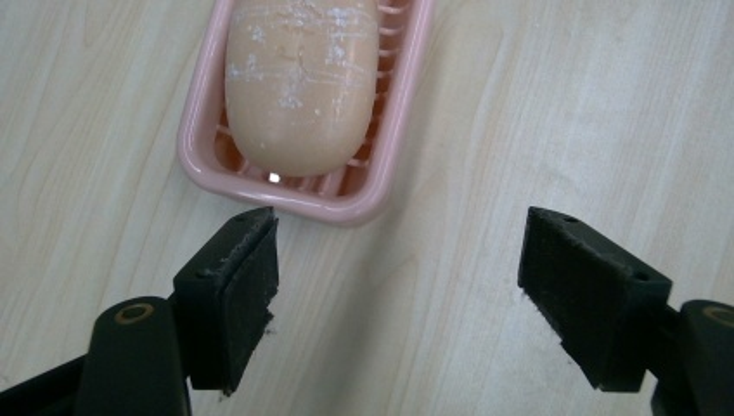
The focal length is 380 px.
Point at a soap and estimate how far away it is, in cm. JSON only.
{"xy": [302, 42], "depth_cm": 13.1}
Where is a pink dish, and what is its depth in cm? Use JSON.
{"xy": [340, 196], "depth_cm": 14.4}
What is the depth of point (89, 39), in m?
0.184
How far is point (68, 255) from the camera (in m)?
0.178
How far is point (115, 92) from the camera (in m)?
0.182
